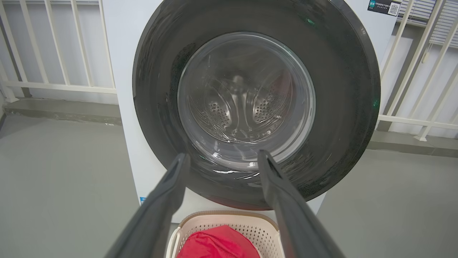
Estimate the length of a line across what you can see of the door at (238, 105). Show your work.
Real size ~ 46.7 cm
Edges: (134, 105), (379, 105)
Apparent size = 379 - 134 = 245 px
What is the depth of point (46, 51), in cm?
108.6
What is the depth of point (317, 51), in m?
0.312
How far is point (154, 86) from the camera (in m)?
0.365
